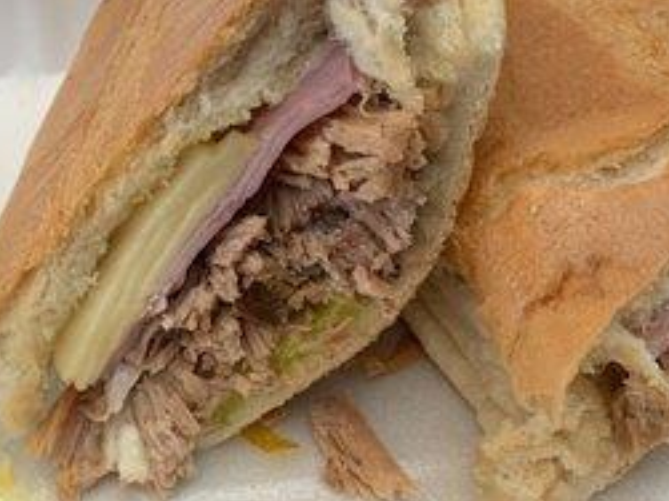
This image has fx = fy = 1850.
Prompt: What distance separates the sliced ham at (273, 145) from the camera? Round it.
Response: Around 31 centimeters

